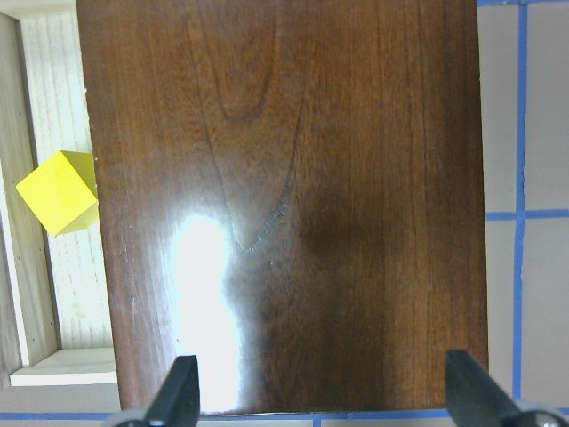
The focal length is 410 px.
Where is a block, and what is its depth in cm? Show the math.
Location: (58, 191)
Edges: (45, 161), (92, 222)
Size in the image = sqrt((92 - 45)**2 + (222 - 161)**2) = 77 px
True size ~ 6.3 cm
Distance from the camera = focal length * true size / size in the image = 410 * 6.3 / 77 = 33.5 cm
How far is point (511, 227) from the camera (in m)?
0.475
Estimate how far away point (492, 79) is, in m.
0.463
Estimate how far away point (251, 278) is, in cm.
28.3
